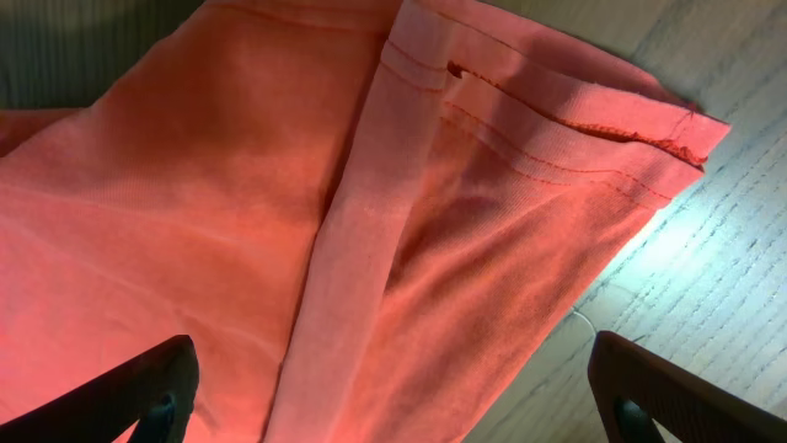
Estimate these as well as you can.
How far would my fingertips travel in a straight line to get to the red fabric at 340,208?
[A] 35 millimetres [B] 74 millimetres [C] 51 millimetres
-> B
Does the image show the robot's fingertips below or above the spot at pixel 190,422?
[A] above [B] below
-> A
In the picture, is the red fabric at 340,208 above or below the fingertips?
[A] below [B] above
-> B
